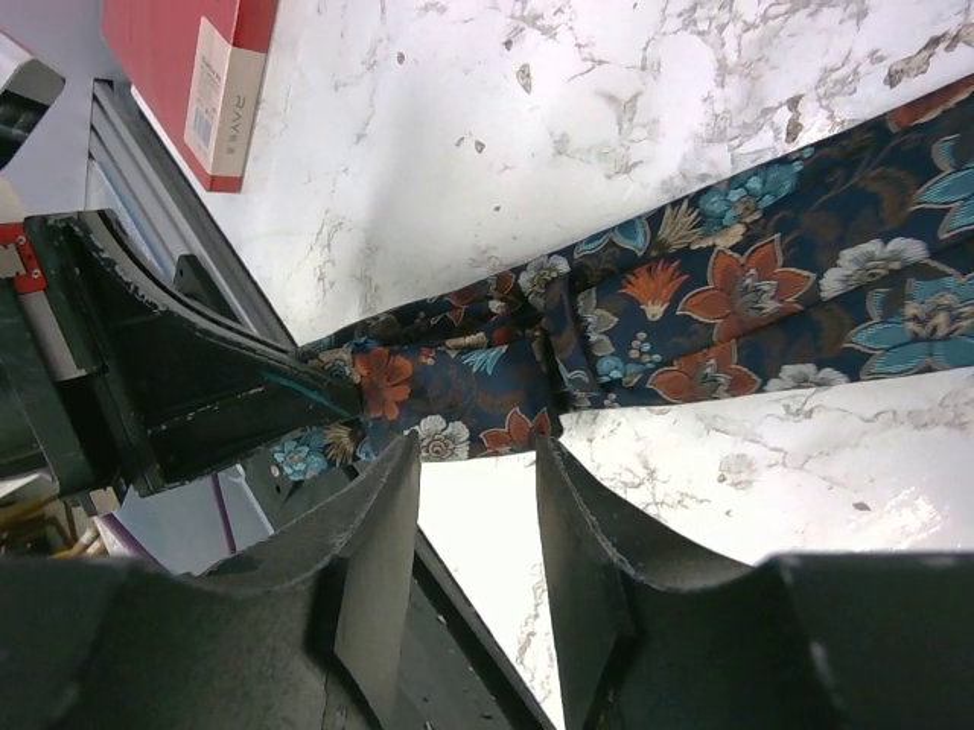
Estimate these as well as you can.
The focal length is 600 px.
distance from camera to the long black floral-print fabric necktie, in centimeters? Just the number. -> 16.4
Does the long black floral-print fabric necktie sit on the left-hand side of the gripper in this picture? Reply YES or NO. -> NO
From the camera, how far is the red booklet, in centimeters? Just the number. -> 36.2
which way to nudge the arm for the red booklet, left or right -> left
